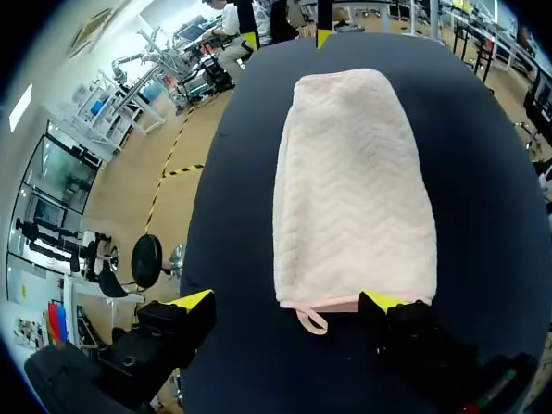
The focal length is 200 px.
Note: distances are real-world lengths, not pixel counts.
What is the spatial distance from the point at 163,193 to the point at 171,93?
1930 mm

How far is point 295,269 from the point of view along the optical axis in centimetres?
17.7

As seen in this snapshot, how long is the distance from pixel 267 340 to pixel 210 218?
0.196 metres

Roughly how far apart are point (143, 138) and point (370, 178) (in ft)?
10.875

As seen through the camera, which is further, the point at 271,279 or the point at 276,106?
the point at 276,106

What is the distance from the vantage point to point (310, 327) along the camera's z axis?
0.502 feet

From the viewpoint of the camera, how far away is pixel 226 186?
309mm

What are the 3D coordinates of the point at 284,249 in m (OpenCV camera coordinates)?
(0.008, 0.041, 0.188)

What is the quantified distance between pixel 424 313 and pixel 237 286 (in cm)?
22.1

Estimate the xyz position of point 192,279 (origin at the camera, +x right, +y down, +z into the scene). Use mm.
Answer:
(-129, 108, 266)

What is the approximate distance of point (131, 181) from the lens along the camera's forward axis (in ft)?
6.713

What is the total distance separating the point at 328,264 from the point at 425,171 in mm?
184

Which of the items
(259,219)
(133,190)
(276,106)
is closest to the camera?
(259,219)

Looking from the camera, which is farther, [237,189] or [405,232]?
[237,189]

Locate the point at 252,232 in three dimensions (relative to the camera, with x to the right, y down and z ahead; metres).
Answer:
(-0.032, 0.035, 0.260)

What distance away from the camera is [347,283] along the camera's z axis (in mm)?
157

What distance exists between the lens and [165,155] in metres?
1.882

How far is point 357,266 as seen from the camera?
6.41 inches

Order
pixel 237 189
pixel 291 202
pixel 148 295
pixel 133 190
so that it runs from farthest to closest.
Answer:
1. pixel 133 190
2. pixel 148 295
3. pixel 237 189
4. pixel 291 202

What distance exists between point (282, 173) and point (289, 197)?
4.2 cm

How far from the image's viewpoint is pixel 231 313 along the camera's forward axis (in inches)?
8.83

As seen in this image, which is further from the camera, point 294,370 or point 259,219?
point 259,219

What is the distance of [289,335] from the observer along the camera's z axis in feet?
0.623
